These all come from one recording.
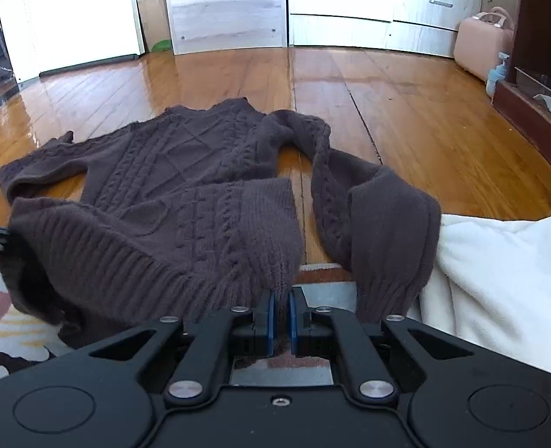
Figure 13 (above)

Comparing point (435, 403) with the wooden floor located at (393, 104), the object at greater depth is the wooden floor located at (393, 104).
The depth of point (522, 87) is 59.8 cm.
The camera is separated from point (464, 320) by 22.6 cm.
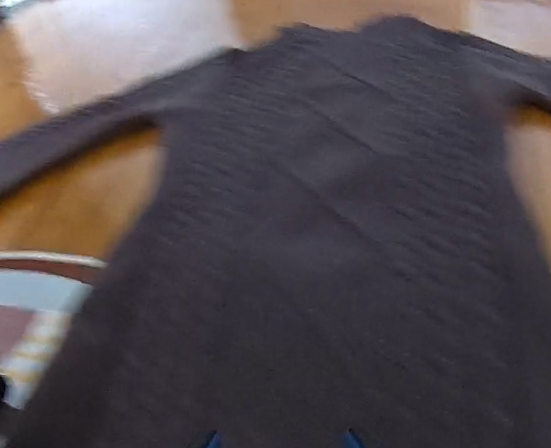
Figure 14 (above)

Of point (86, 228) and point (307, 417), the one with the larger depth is point (86, 228).
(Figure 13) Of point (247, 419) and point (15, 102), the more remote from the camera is point (15, 102).
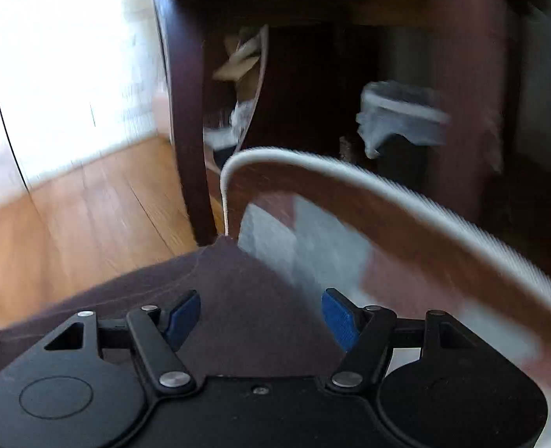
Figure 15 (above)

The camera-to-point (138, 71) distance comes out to 100.7 cm.
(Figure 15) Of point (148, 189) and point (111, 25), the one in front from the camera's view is point (148, 189).
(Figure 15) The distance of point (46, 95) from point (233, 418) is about 127.8 cm.
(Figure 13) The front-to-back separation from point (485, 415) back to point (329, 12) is 93.5 cm.
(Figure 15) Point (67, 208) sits 63.2 cm from the camera.
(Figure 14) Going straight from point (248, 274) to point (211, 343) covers 6.0 cm.
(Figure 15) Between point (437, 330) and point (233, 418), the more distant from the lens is point (437, 330).
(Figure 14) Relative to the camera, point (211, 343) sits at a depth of 31.1 cm.
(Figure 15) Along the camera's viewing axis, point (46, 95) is 79.5 cm out.
